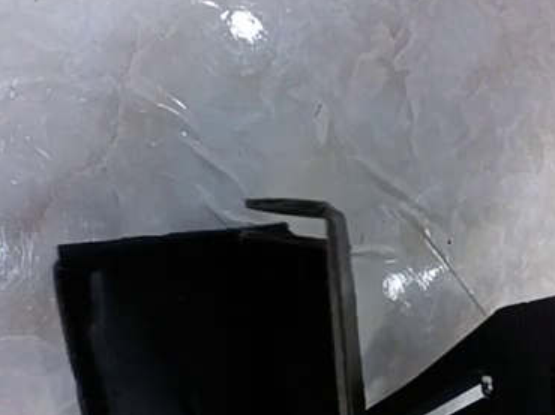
### Depth-wise, which is further back, the spot at (14, 81) or the spot at (428, 280)? Return JSON.
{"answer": "spot at (428, 280)"}

### How far is the spot at (138, 30) from where the picture was taken, in inches? Return JSON.
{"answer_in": 7.8}

### How far does the spot at (219, 41) lie from the point of view of this shot, in inches? Return JSON.
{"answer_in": 8.3}

